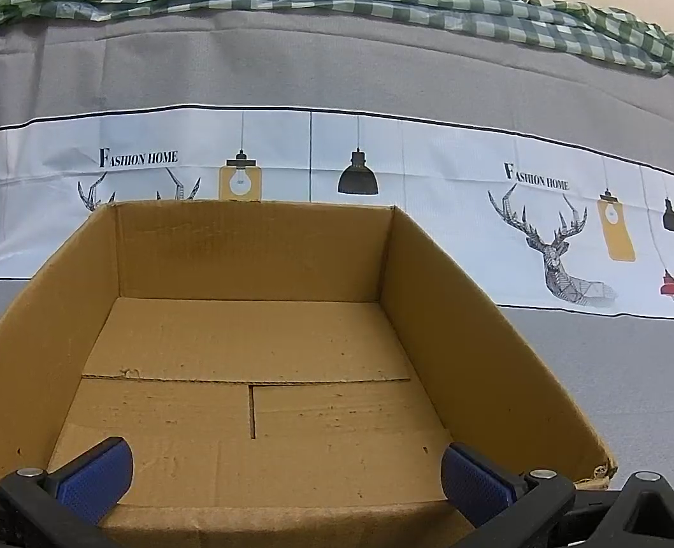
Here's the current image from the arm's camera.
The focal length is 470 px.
depth of the spot at pixel column 333, row 55
Roughly is fine.
Answer:
Around 666 mm
Tell me how far into the scene the spot at pixel column 630, row 39 sits, measured from the camera. Roughly is fine.
Answer:
Around 737 mm
How far away does the spot at pixel column 376, row 187 sit from the point where this was shot? Roughly is fine.
Answer:
Around 671 mm
distance from camera to the spot at pixel column 223, row 46? Roughly is fine.
Answer:
Around 636 mm
Can you tell me whether the spot at pixel column 3, row 157 or the spot at pixel column 465, row 30 is closer to the camera?
Answer:
The spot at pixel column 3, row 157
Under 320 mm from the camera, the spot at pixel column 403, row 190?
Answer:
No
What is the true 3D distance from the spot at pixel column 403, row 190 to the spot at pixel column 333, row 55? Roughly is fine.
Answer:
Around 232 mm
Tell me the distance between the spot at pixel column 376, row 187 and the spot at pixel column 223, row 46. Roughly is fine.
Answer:
Around 309 mm
